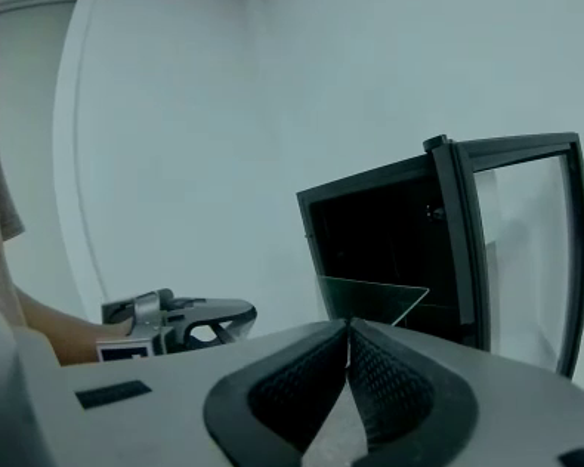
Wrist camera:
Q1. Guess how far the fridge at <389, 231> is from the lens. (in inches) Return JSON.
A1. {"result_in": 26.7}

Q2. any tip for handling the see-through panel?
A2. Grip it gently and keep its edges from knocking into anything, since it looks like glass.

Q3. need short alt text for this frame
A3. Gripper facing an open black cabinet

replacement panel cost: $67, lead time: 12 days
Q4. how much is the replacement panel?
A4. $67

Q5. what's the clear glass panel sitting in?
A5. the open black cabinet

